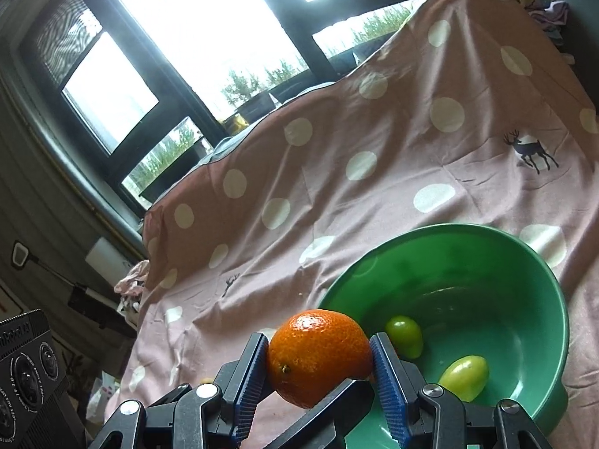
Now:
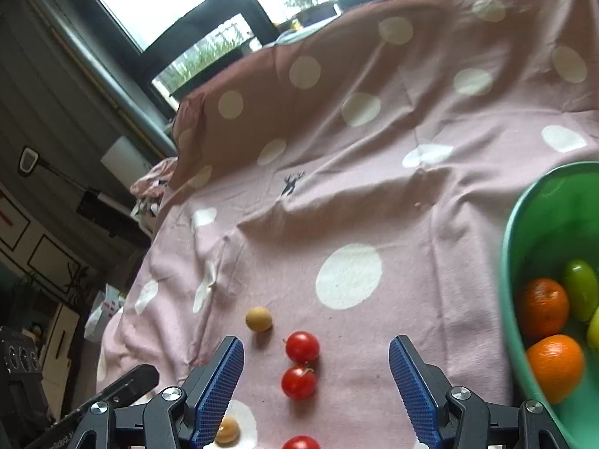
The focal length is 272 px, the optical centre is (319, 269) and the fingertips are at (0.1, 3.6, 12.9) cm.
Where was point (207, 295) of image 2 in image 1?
[176, 373]
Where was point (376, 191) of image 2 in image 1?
[273, 289]
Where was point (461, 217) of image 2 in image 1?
[318, 301]
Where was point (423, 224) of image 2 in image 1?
[304, 308]
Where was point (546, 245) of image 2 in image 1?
[385, 306]
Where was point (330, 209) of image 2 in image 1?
[247, 305]
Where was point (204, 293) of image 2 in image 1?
[174, 372]
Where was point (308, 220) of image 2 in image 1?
[235, 315]
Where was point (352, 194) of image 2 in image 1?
[259, 293]
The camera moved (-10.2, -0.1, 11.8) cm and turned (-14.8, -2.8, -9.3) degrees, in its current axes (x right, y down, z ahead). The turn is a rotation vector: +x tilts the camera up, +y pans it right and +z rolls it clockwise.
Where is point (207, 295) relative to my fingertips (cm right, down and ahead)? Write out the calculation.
Same point in image 1: (176, 373)
Lens distortion: too large to triangulate
Estimated depth ≈ 29.5 cm
Right of the camera ≈ -12.9 cm
Down from the camera ≈ 2.9 cm
From the fingertips = (right, down, depth) − fingertips = (-12.9, 2.9, 29.5) − (0.1, 3.6, 12.9) = (-13.0, -0.7, 16.6) cm
Between the fingers? no
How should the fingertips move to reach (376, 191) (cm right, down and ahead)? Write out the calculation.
Same point in image 1: (273, 289)
Lens distortion: small
Without the rotation = (273, 289) rotated by (14.8, 2.8, 9.3) degrees = (289, 212)
Disparity in x = 289 − 376 = -87 px
Pixels from centre = 289 − 319 = -30 px
Depth = (focal length × move right − pixels from centre × move ahead) / disparity = (272 × (-10.2) − (-30) × 11.8) / (-87) = (-2774.4 − (-354)) / (-87) = -2420.4 / (-87) = 27.8 cm
Right of the camera ≈ 6.1 cm
Down from the camera ≈ -8.4 cm
From the fingertips = (right, down, depth) − fingertips = (6.1, -8.4, 27.8) − (0.1, 3.6, 12.9) = (6.0, -12.0, 14.9) cm
Between the fingers? no
